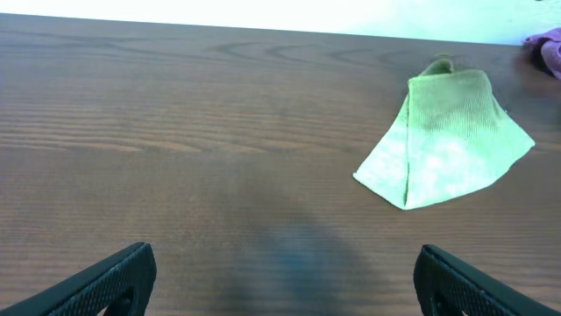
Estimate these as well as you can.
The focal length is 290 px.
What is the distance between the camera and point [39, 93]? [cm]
36.0 cm
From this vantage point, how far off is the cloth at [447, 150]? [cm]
35.3 cm
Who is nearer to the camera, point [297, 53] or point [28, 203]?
point [28, 203]
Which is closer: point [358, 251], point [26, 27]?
point [358, 251]
